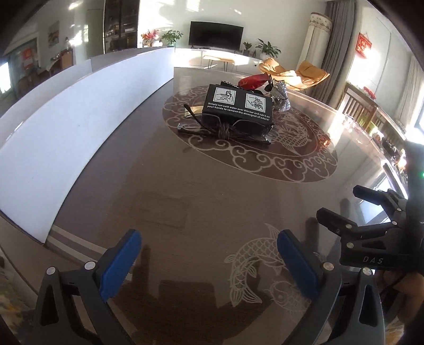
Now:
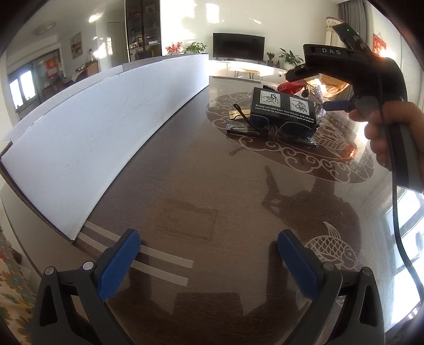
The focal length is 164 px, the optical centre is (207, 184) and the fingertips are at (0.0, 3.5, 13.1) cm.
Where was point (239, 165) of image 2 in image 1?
[182, 166]
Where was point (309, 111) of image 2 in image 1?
[266, 108]
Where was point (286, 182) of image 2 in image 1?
[228, 183]
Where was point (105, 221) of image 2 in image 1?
[68, 225]
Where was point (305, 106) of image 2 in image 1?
[262, 102]
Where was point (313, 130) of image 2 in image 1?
[268, 127]
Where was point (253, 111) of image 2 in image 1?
[204, 109]
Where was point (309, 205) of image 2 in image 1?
[251, 206]
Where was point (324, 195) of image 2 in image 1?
[270, 196]
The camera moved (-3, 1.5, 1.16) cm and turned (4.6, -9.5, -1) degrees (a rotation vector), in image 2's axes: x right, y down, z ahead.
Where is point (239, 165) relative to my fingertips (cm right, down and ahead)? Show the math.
In image 1: (182, 166)
Lens distortion: small
Corrected for the turn = (182, 166) rotated by (-4.6, 9.5, 1) degrees = (210, 179)
Parallax in x = 210 - 239 = -29 px
Pixels from centre = 210 - 207 = 3 px
Depth = (focal length * move right - pixels from centre * move ahead) / parallax = (164 * (-3) - 3 * 1.16) / (-29) = (-492 - 3.48) / (-29) = -495.48 / (-29) = 17.1 cm
Right of the camera = (x - centre x) * depth / focal length = (239 - 207) * 17.1 / 164 = 3.3 cm
Down from the camera = (y - centre y) * depth / focal length = (165 - 184) * 17.1 / 164 = -2.0 cm
From the fingertips = (right, down, depth) - fingertips = (3.3, -2.0, 17.1) - (0.0, 3.5, 13.1) = (3.3, -5.5, 4.0) cm
Would the fingertips close on that exact spot? no
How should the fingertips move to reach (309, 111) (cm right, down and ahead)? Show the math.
In image 1: (266, 108)
Lens distortion: too large to triangulate
Depth by eye ~ 19.0 cm
Right of the camera ~ 15.2 cm
Down from the camera ~ -10.7 cm
From the fingertips = (right, down, depth) - fingertips = (15.2, -10.7, 19.0) - (0.0, 3.5, 13.1) = (15.2, -14.2, 5.9) cm
Would the fingertips close on that exact spot? no
